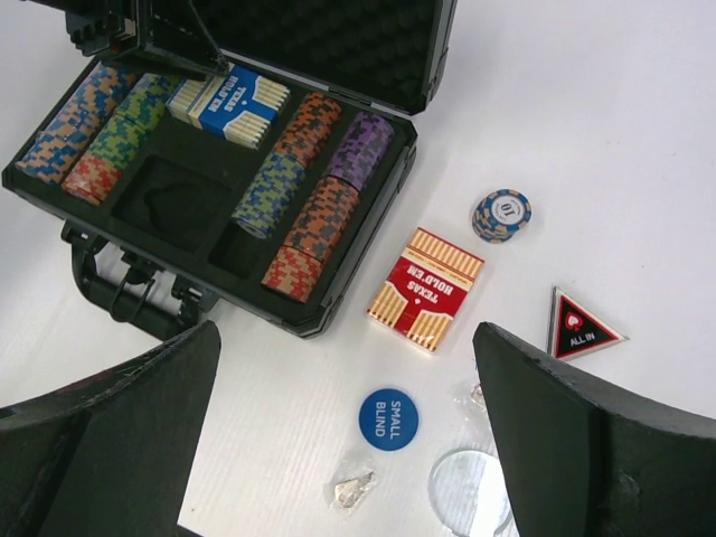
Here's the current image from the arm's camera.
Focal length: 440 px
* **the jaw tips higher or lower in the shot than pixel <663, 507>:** Higher.
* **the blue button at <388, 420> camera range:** 14 inches.
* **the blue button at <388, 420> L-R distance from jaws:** Right by 1 inch.
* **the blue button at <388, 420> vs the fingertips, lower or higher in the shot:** Lower.
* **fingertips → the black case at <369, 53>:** 12 inches.
